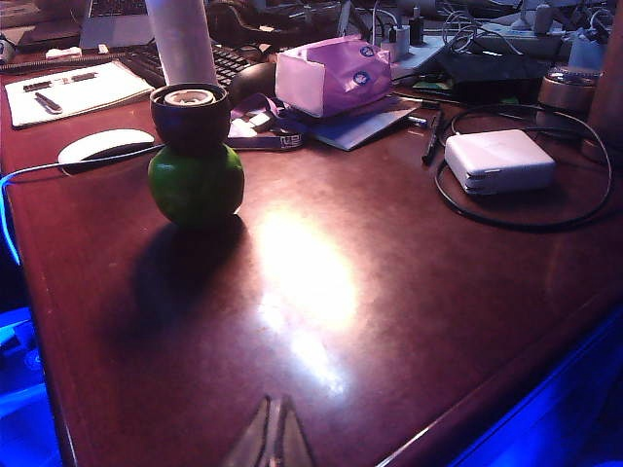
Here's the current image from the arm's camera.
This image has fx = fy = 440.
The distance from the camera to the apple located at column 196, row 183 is 35.8 cm.
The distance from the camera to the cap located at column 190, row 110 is 34.0 cm.
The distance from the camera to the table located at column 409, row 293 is 31.3 cm.
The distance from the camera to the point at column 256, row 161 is 51.9 cm.
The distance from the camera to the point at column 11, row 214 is 45.6 cm.
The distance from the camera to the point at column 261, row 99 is 65.2 cm.
